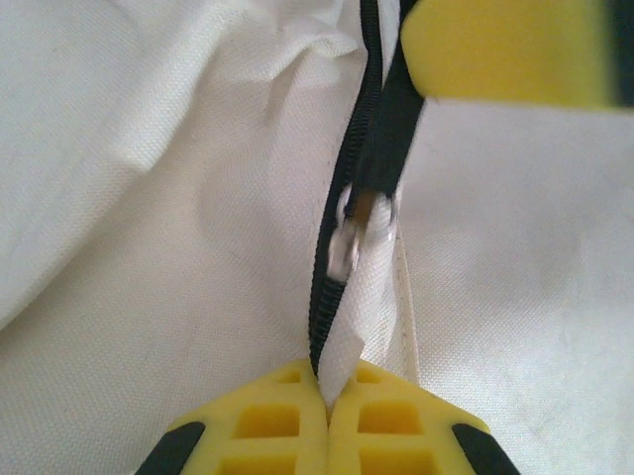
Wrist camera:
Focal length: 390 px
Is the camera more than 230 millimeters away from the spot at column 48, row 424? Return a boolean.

False

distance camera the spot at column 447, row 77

69 millimeters

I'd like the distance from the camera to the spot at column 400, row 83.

79 millimeters

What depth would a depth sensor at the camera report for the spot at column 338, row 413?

66 millimeters

